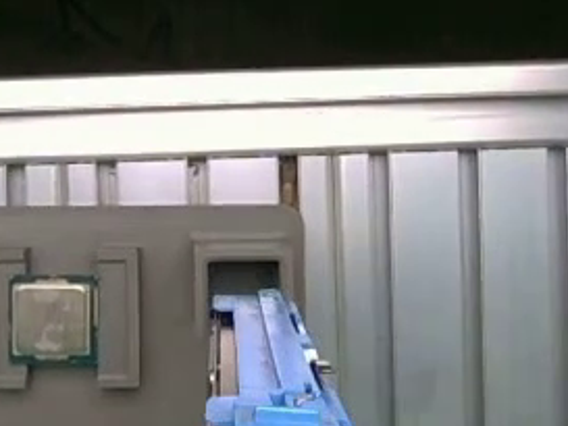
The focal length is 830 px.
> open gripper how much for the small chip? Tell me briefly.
The estimated width of the small chip is 3.5cm.
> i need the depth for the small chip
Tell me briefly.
From where the picture was taken, the small chip is about 34.1cm away.
